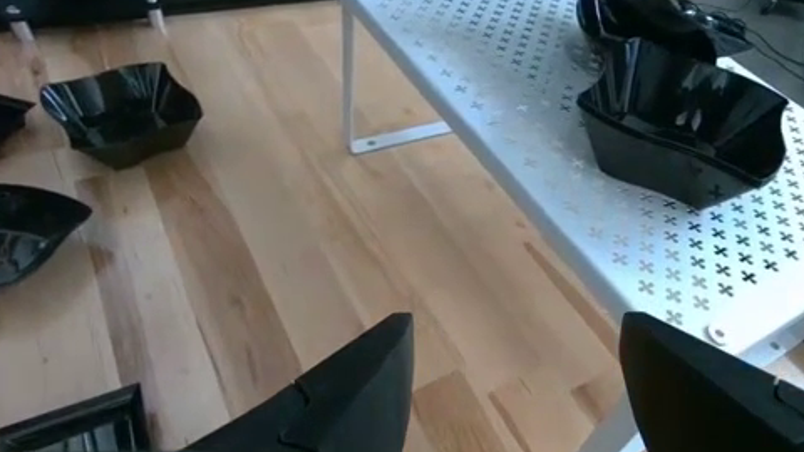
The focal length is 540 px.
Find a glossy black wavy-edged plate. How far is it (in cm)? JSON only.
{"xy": [682, 119], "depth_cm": 28.8}
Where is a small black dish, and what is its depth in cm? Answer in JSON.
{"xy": [126, 113], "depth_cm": 42.0}
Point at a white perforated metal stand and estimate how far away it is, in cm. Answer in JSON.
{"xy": [399, 139], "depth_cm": 47.1}
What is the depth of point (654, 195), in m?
0.26
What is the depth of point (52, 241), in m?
0.33
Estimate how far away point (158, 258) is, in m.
0.35
